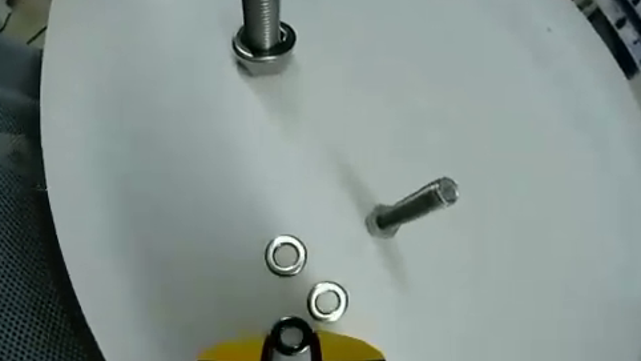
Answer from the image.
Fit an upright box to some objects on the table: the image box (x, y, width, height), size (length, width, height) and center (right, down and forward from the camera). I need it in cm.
- silver metal bolt: [366, 177, 93, 60], [1.5, 1.1, 6.1], [3.4, 1.2, 11.2] cm

